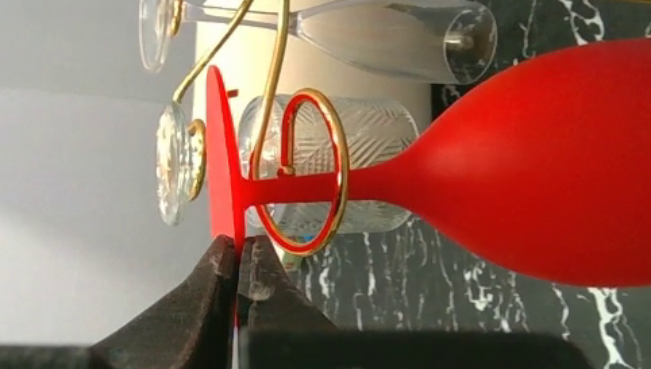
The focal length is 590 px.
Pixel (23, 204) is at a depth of 95 cm.
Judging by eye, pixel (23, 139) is 97 cm from the camera.
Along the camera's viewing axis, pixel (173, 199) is 25 cm out.
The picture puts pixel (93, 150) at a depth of 102 cm.
